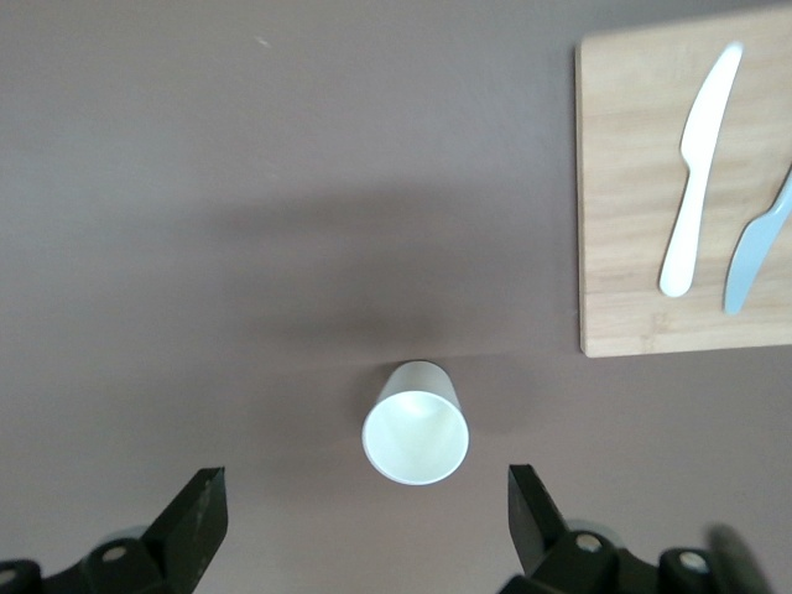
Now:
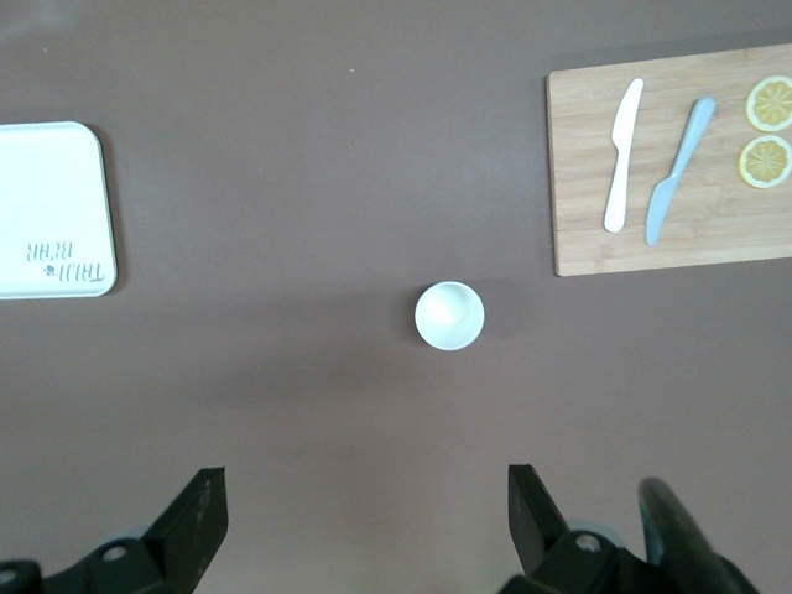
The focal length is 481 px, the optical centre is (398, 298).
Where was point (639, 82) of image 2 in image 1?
[734, 52]
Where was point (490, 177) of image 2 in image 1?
[483, 209]
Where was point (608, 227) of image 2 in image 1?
[665, 288]
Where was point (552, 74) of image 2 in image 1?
[586, 43]
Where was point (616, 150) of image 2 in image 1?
[687, 168]
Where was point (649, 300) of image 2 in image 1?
[719, 388]
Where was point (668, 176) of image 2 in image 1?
[770, 209]
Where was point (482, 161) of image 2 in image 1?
[470, 185]
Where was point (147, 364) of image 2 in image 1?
[21, 458]
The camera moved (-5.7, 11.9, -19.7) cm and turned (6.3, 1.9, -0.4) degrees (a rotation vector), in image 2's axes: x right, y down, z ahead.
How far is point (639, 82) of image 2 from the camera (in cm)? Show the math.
Same point in image 1: (734, 52)
Lens distortion: small
Without the rotation = (734, 52) rotated by (-6.3, -1.9, 0.4) degrees = (697, 122)
Disparity in x = 697 - 639 = 58 px
Pixels from centre = 697 - 398 = 299 px
Depth = (focal length * move right - pixels from centre * move ahead) / disparity = (481 * (-5.7) - 299 * (-19.7)) / 58 = (-2741.7 - (-5890.3)) / 58 = 3148.6 / 58 = 54.3 cm
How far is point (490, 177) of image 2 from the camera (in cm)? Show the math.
Same point in image 1: (483, 209)
Lens distortion: small
Without the rotation = (483, 209) rotated by (-6.3, -1.9, 0.4) degrees = (466, 264)
Disparity in y = 264 - 177 = 87 px
Pixels from centre = 264 - 298 = -34 px
Depth = (focal length * move down - pixels from centre * move ahead) / disparity = (481 * 11.9 - (-34) * (-19.7)) / 87 = (5723.9 - 669.8) / 87 = 5054.1 / 87 = 58.1 cm
